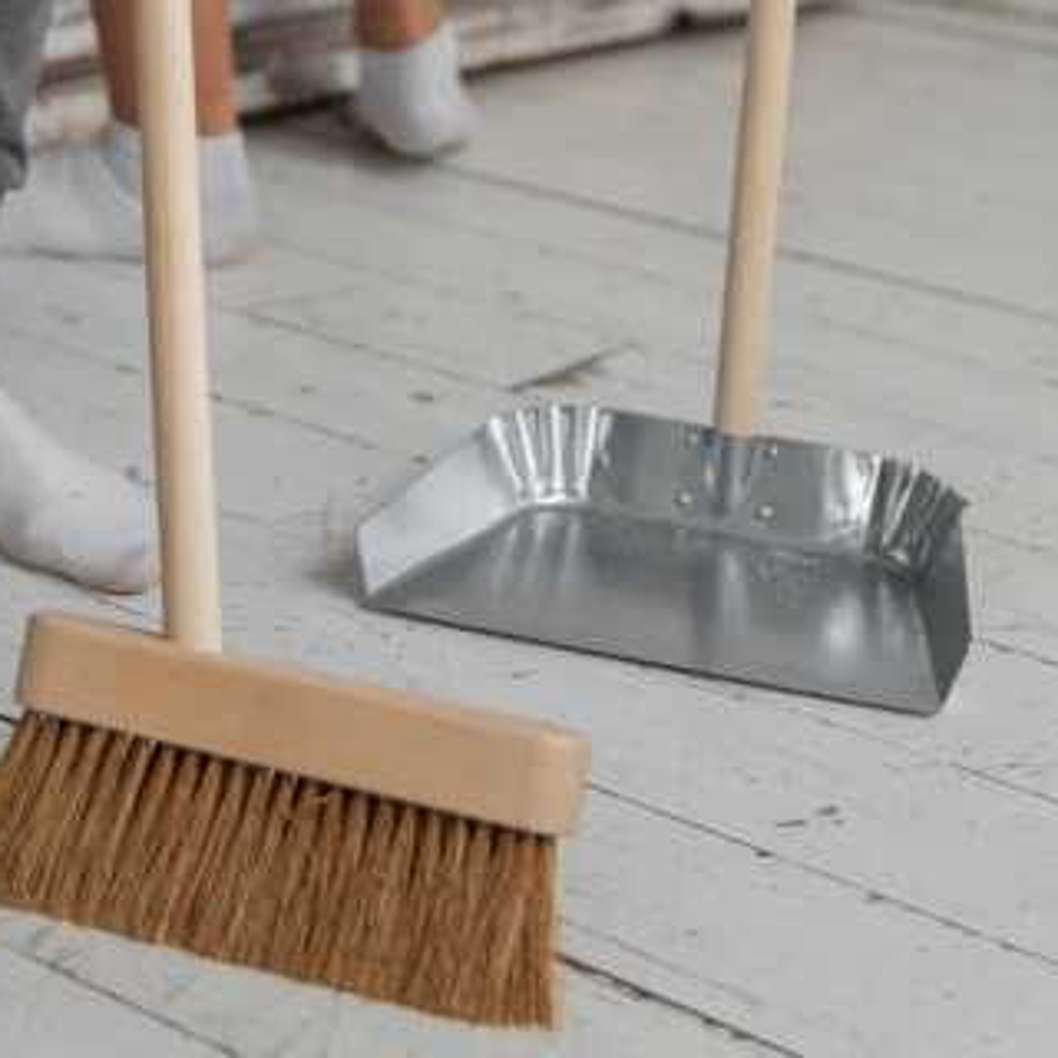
What depth would a depth sensor at the camera report for the spot at pixel column 203, row 699? about 1.33 meters
How far off is the broom head from whoever took this picture? about 1.33 meters
What's the distance to the wooden broom block from the camera position? about 1.31 meters
Is the spot at pixel column 166, row 791 less than 2.2 meters out from the lens? yes
I'm wondering how far the wooden broom block @ column 305, row 725 is from the spot at pixel column 203, row 699. about 0.05 meters
